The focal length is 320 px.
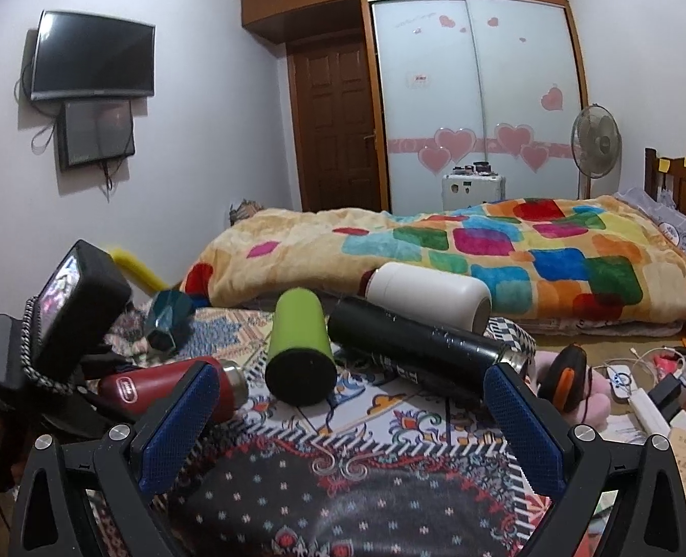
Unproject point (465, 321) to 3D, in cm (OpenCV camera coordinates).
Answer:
(12.2, 4.3, 29.8)

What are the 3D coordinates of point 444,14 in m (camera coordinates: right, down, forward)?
(0.702, -1.864, 1.553)

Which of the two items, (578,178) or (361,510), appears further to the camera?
(578,178)

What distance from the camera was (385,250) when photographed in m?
0.701

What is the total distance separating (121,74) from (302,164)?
2.054 meters

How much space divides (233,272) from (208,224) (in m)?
1.283

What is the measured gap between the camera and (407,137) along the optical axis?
2.023m

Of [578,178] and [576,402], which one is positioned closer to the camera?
[576,402]

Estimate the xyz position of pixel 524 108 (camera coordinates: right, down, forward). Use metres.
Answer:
(1.234, -1.166, 1.672)

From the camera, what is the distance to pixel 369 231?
851mm

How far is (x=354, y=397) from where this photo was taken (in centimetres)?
28.7

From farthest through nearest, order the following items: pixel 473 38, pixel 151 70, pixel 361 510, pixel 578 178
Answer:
pixel 578 178 → pixel 473 38 → pixel 151 70 → pixel 361 510

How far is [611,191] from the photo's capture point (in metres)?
1.396

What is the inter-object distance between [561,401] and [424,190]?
198.0 centimetres

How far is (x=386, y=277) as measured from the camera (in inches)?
14.60

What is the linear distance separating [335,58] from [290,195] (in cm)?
143.5

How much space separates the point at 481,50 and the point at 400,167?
1.087m

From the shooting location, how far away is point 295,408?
0.913ft

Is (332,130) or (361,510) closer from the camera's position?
(361,510)

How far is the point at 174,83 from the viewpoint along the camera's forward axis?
140.4 centimetres

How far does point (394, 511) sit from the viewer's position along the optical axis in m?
0.167

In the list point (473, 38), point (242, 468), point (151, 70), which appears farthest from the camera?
point (473, 38)

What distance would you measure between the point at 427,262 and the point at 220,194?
5.698ft
